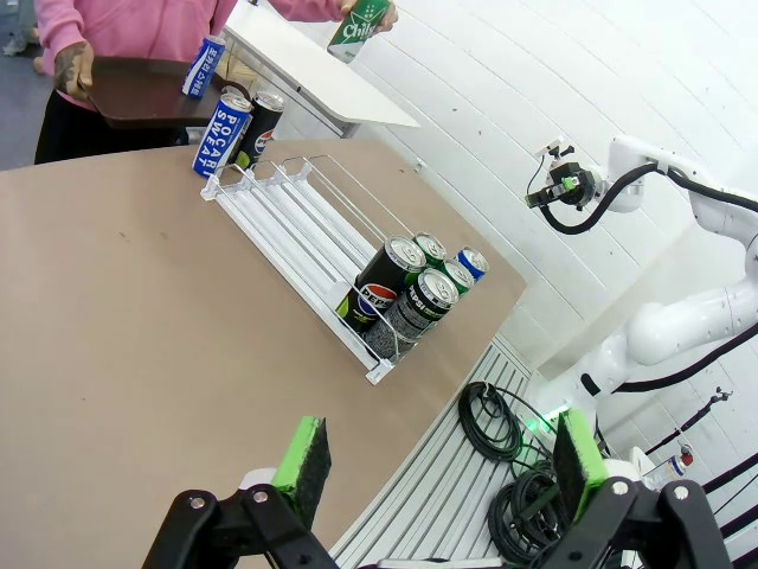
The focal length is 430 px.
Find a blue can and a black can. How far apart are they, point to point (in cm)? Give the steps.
Blue can: pixel (469, 257), depth ≈ 61.8 cm
Black can: pixel (396, 266), depth ≈ 49.8 cm
Difference in the image plane ≈ 11.5 cm
Depth difference = 61.8 − 49.8 = 12.0 cm
Distance = √(difference in the image plane² + depth difference²) = √(11.5² + 12.0²) = 16.6 cm
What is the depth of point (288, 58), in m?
1.331
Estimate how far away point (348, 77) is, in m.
1.566
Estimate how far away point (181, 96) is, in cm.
74.1
